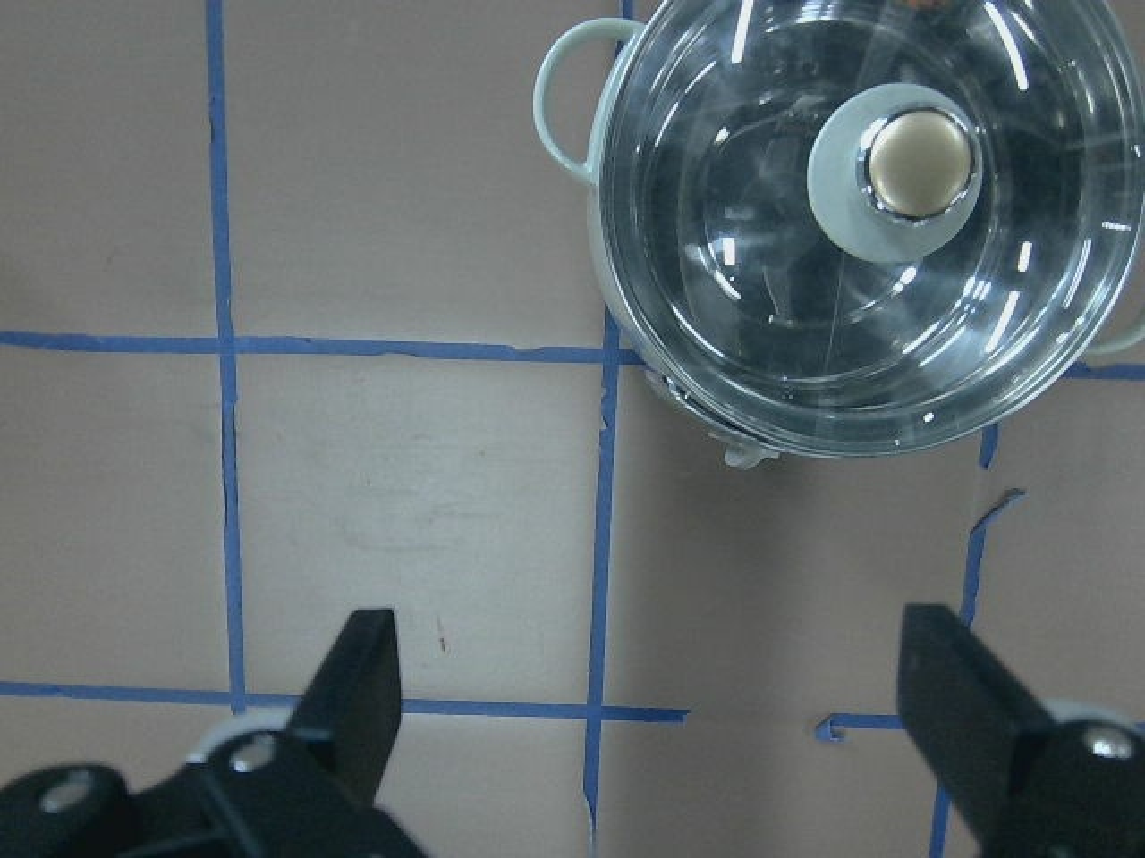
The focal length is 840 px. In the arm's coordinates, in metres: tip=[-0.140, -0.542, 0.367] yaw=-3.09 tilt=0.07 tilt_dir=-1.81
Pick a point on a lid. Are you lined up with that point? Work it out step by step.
Lid: at (872, 201)
Going straight down, the gripper lands at: (607, 407)
Gap right in the image ≈ 0.095 m
Gap up in the image ≈ 0.099 m
Image right, in the arm's axes = (cos(yaw), sin(yaw)) = (cos(-3.09), sin(-3.09)) = (-0.999, -0.052)
Image up, in the arm's axes = (-sin(yaw), cos(yaw)) = (0.052, -0.999)
Move = gap right * image right + gap up * image up = 0.095 * (-0.999, -0.052) + 0.099 * (0.052, -0.999) = (-0.090, -0.104) m
Goal = tip + move = (-0.140, -0.542) + (-0.090, -0.104) = (-0.230, -0.646) m
Distance to move = sqrt((-0.090)^2 + (-0.104)^2) = 0.138 m
Lined up (within 0.02 m)? 0.138 >= 0.02, so no
